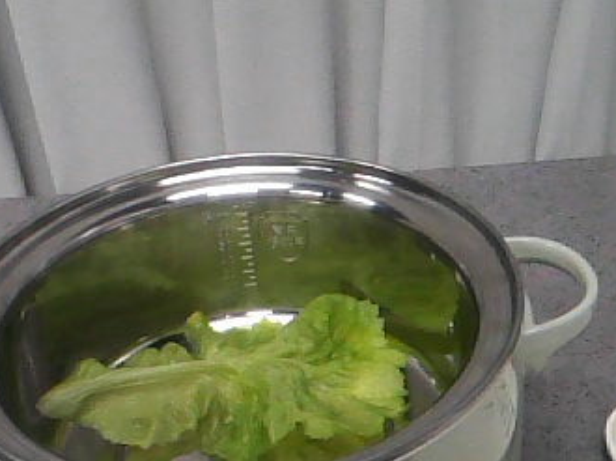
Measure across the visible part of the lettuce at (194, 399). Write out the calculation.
Actual size ≈ 15.5 cm
Opposite edges: (64, 419), (402, 368)
Size in pixels = √((402 − 64)² + (419 − 368)²) = 342 px
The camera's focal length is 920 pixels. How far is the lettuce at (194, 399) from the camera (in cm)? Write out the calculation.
Distance from the camera = focal length × actual size ÷ size in pixels = 920 × 15.5 ÷ 342 = 41.7 cm
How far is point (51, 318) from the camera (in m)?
0.423
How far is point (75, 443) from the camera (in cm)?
40.5
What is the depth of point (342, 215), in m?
0.454
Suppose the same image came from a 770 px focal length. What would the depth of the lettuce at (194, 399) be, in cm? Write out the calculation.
Distance from the camera = focal length × actual size ÷ size in pixels = 770 × 15.5 ÷ 342 = 34.9 cm
